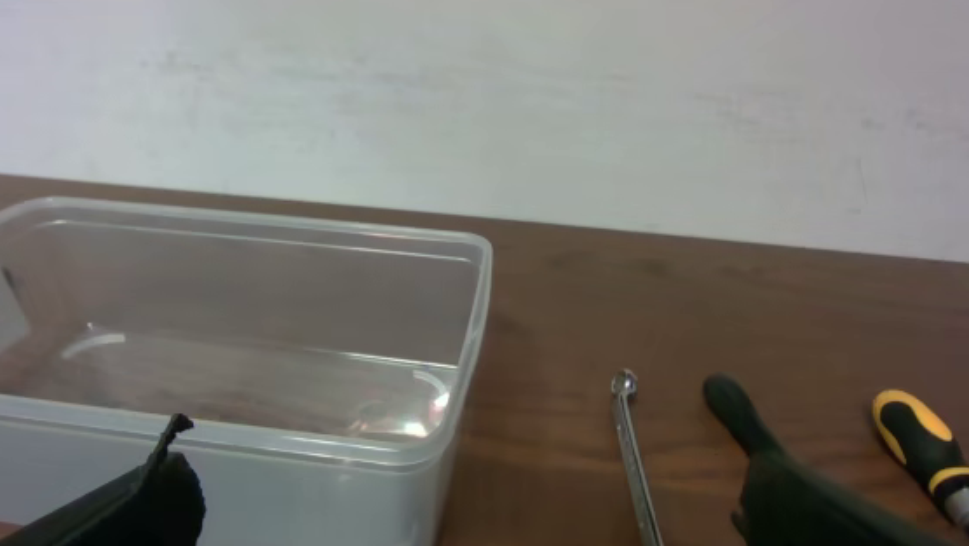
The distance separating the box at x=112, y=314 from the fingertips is 395 mm.
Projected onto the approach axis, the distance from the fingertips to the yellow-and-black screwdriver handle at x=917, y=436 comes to 186 mm.
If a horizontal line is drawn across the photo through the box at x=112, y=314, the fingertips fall below it.
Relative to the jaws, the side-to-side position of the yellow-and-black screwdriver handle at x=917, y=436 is 256 mm right.
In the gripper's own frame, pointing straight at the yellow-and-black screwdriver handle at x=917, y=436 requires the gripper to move down.
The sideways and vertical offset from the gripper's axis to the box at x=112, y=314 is 253 mm left and 109 mm down.
